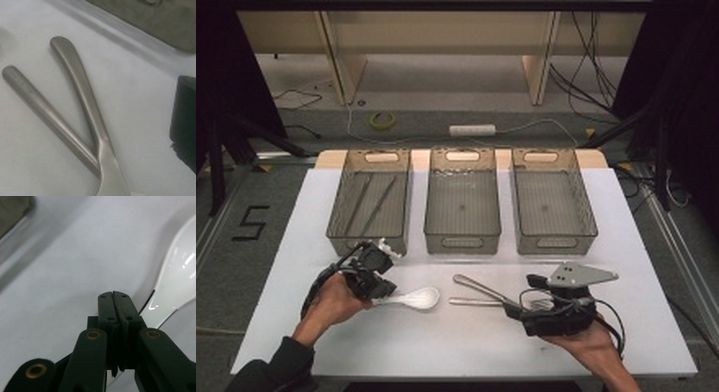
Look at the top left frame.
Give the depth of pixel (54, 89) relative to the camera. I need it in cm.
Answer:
22.8 cm
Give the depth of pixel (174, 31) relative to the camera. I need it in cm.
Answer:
23.7 cm
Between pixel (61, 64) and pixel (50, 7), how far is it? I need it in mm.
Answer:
76 mm
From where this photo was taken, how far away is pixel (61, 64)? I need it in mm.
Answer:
243 mm
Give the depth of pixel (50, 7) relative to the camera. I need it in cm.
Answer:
28.5 cm
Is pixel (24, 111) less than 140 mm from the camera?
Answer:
No
